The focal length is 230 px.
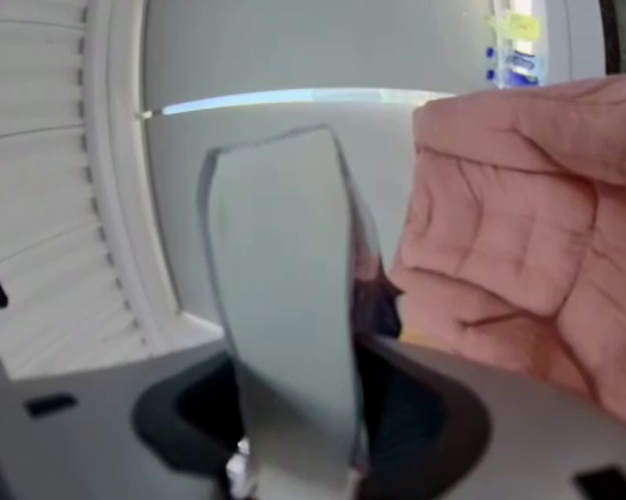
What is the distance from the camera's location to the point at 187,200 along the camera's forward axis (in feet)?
4.566

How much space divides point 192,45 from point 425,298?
5.438 feet

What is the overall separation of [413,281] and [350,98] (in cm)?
76.7

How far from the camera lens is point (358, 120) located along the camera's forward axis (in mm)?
877

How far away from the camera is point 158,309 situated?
1.840m

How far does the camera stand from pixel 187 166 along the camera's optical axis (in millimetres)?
1275

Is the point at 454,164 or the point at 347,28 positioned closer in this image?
the point at 454,164

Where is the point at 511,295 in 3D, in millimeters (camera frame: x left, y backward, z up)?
(-508, -488, -128)

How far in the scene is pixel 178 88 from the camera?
105.3 cm

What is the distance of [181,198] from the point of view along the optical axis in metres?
1.407

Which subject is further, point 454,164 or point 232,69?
point 232,69

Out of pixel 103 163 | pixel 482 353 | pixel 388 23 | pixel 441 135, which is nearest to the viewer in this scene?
pixel 482 353

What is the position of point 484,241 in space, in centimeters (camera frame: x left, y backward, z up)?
(-46.5, -54.7, 1.4)

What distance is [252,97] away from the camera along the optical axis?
3.163ft

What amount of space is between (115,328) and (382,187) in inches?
95.30

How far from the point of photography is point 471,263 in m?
0.575

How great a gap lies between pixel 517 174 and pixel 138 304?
8.117 feet

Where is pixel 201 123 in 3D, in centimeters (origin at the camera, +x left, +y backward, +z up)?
(63.7, -111.3, 71.1)

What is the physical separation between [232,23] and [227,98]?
406 mm

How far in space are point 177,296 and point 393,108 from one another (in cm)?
219.7

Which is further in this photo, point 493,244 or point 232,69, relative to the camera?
point 232,69

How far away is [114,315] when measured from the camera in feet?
5.395

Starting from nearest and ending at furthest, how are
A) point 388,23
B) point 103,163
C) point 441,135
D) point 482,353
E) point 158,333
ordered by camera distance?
point 482,353 < point 441,135 < point 388,23 < point 103,163 < point 158,333
